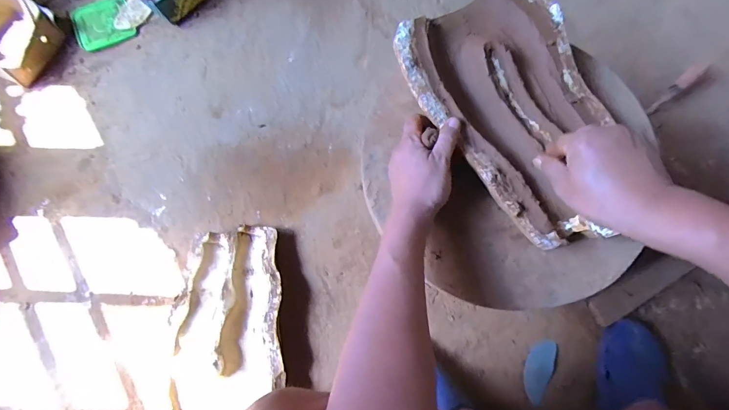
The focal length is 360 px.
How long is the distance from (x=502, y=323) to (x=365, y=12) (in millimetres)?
771

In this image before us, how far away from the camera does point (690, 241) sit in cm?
28.1

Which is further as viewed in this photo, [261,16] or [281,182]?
[261,16]

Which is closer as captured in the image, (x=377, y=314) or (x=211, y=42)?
(x=377, y=314)

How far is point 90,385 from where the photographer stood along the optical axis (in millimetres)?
708

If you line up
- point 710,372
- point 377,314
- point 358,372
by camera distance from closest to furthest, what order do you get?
point 358,372
point 377,314
point 710,372

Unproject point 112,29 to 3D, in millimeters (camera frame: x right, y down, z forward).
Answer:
(-592, -413, 862)

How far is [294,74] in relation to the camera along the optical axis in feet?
2.726

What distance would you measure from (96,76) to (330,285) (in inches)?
28.06

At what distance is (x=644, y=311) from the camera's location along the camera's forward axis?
69.1cm

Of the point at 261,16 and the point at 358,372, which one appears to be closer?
the point at 358,372

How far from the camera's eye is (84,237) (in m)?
0.768

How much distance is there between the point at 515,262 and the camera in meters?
0.455

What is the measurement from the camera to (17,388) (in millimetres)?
700

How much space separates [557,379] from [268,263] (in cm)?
58.4

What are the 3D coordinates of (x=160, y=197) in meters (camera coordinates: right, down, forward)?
(-0.431, -0.017, 0.782)

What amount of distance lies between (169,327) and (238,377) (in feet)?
0.514

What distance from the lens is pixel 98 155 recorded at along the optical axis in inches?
31.80

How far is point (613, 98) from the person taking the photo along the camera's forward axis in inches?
19.62

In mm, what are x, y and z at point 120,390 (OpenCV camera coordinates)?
(-461, 350, 709)

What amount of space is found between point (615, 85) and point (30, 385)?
1137mm

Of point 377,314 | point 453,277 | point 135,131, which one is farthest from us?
point 135,131

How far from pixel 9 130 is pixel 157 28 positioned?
39.3 centimetres
